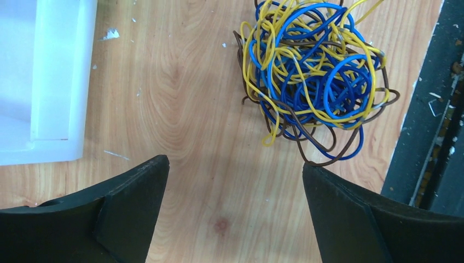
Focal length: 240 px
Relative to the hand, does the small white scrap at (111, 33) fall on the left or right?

Left

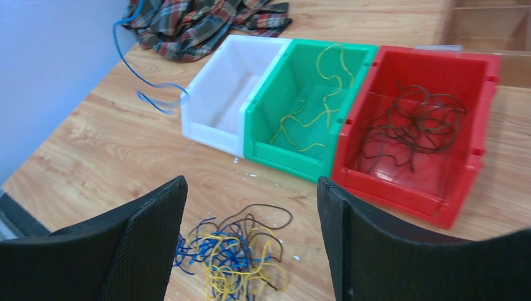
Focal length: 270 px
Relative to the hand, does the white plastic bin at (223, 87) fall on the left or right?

Left

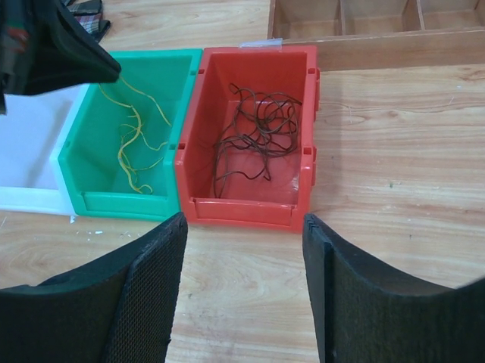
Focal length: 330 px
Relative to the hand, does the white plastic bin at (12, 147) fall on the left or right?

Left

